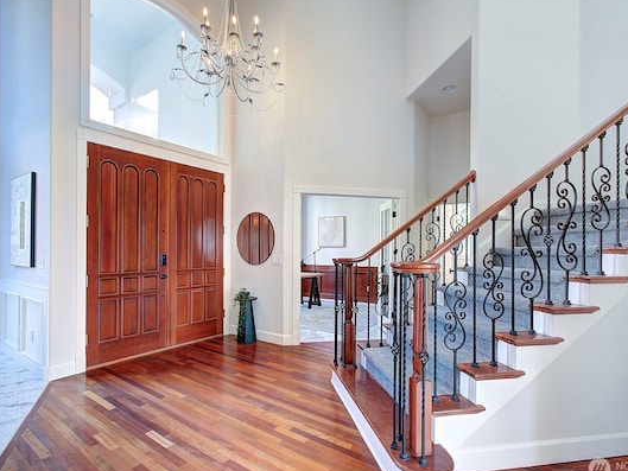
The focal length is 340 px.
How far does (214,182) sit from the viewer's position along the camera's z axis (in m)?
5.06

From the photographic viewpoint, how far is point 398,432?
80.7 inches

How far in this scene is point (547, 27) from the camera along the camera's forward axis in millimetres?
3539

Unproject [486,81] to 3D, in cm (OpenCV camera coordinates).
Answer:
(170, -152, 341)

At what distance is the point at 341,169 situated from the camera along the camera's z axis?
487 cm

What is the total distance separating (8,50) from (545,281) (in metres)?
6.52

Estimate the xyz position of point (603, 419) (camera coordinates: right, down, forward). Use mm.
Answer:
(1785, 1135, 2104)

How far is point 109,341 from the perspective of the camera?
3.90 m

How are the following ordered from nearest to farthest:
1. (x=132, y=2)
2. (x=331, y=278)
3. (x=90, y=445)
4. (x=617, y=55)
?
(x=90, y=445) < (x=617, y=55) < (x=132, y=2) < (x=331, y=278)

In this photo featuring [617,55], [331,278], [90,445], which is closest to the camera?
[90,445]

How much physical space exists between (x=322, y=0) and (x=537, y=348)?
505cm

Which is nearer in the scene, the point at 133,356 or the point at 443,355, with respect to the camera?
the point at 443,355

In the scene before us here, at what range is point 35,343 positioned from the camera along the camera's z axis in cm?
370

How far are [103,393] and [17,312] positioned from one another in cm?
190

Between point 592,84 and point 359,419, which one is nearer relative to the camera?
point 359,419

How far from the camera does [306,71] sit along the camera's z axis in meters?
4.81

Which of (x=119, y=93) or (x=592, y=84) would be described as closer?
(x=592, y=84)

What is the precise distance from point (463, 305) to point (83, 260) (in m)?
3.74

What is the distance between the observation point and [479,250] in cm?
359

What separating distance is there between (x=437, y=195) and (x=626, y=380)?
368 cm

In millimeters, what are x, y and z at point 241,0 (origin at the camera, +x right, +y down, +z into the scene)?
(-1083, -3513, 5185)

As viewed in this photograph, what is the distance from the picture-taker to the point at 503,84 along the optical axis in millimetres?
3439

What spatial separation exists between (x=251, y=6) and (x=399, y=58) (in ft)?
7.56
